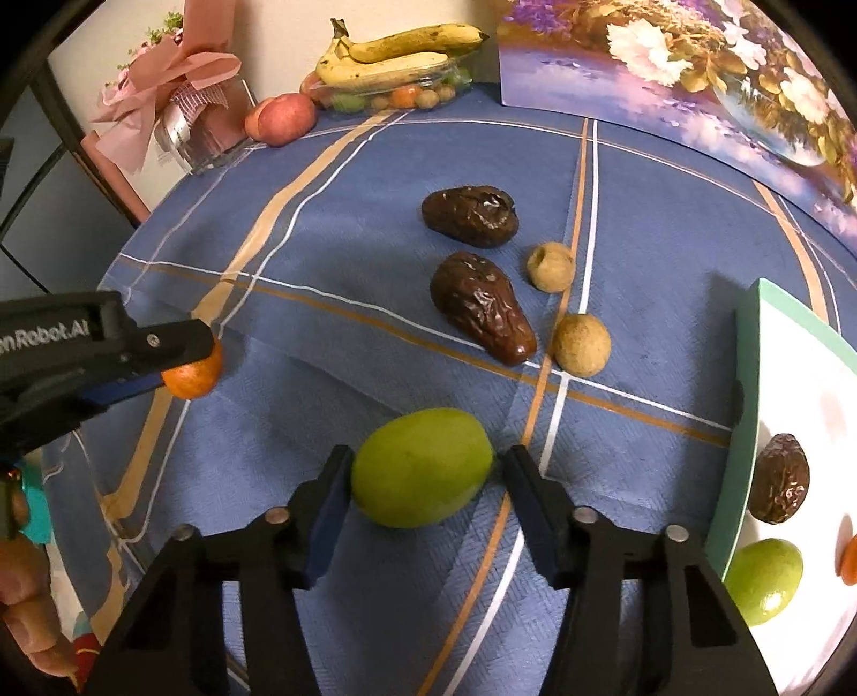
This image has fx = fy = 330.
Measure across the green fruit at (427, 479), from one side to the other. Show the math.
Physical size ≈ 3.8 cm
Edges: (392, 420), (450, 517)
Apparent size = √((450 - 392)² + (517 - 420)²) = 113 px
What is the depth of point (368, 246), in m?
0.185
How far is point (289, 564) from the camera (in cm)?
6.1
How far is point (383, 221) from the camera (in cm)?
19.2
